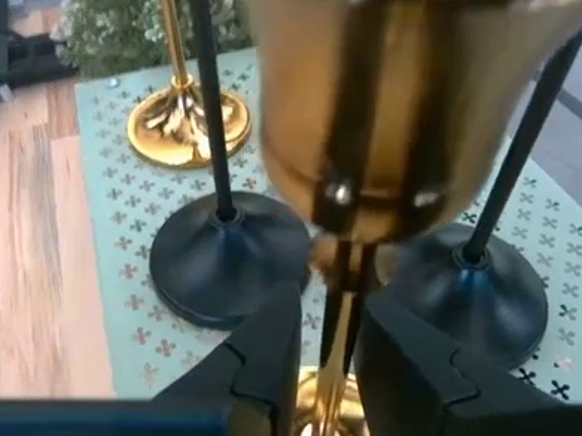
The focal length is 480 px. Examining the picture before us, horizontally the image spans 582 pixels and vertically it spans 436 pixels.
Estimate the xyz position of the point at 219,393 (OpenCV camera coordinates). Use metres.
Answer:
(-0.009, 0.022, 0.059)

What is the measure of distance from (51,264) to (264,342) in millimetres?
346

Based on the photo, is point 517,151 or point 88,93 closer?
point 517,151

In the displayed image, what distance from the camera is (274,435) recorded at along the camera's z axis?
2.36 inches

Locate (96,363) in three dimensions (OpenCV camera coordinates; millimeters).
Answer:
(-130, 97, 317)

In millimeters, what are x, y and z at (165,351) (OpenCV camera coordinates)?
(-47, 50, 179)

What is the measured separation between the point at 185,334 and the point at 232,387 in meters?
0.13

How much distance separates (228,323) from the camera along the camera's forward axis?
7.20 inches

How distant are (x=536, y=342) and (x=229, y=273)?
115mm

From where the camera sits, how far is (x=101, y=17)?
313 mm

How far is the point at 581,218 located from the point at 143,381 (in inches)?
7.85

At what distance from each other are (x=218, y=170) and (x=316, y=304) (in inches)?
2.65

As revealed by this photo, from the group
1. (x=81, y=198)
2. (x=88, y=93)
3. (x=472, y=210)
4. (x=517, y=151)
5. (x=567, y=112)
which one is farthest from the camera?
(x=567, y=112)

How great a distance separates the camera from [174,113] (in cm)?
24.9

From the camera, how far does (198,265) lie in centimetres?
18.8

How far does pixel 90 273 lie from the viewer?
0.36m

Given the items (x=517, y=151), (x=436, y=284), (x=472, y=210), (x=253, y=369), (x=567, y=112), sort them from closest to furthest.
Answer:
(x=253, y=369) < (x=517, y=151) < (x=436, y=284) < (x=472, y=210) < (x=567, y=112)

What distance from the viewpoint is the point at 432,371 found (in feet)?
0.22

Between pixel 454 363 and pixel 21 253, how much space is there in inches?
15.25

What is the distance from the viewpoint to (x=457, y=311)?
172 millimetres

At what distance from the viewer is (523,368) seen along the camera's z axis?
17.5 cm

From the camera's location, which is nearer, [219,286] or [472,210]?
[219,286]

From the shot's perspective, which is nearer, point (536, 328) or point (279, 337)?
point (279, 337)
